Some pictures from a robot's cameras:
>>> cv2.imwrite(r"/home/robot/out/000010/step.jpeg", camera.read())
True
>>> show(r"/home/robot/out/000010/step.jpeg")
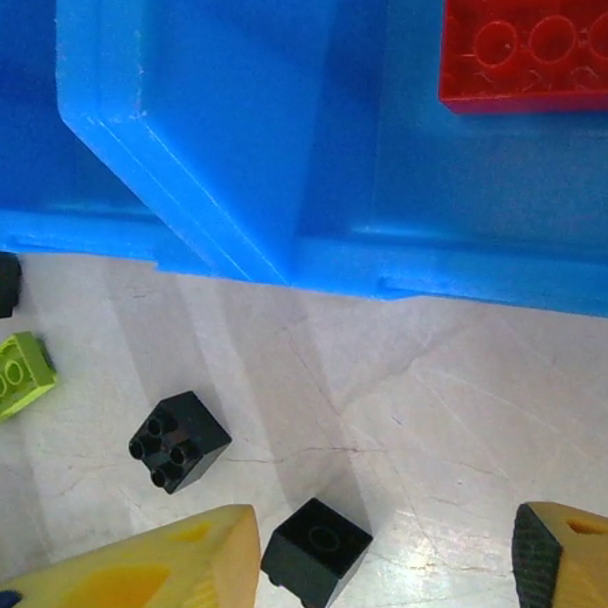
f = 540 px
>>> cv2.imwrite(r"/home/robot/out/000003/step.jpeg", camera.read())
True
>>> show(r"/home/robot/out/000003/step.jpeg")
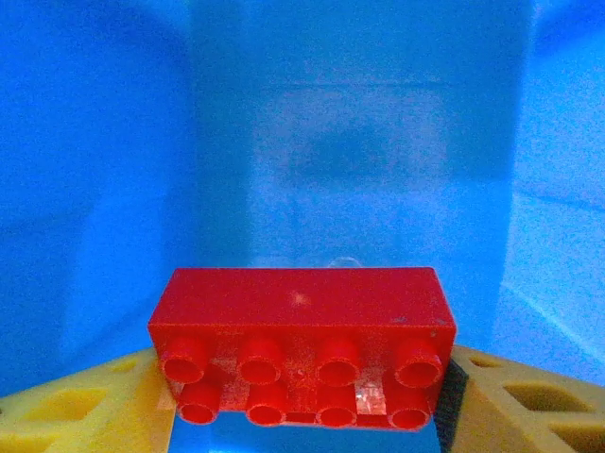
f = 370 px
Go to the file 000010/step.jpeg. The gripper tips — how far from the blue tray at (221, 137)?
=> The blue tray at (221, 137) lies roughly 90 millimeters from the fingertips.
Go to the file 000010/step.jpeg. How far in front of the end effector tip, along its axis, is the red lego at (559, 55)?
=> The remaining forward travel before the fingers are even with the red lego at (559, 55) is 104 millimeters.
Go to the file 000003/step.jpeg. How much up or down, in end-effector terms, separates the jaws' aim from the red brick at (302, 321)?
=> The tool-frame vertical offset from the gripper line to the red brick at (302, 321) comes out to 23 millimeters up.
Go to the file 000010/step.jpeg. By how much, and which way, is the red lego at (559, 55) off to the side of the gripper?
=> The sideways correction needed to align the end effector with the red lego at (559, 55) is 50 millimeters right.
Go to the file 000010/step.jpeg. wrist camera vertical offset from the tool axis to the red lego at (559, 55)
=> Aligning the fingers with the red lego at (559, 55), as seen in the wrist camera, takes a vertical move of 76 millimeters up.
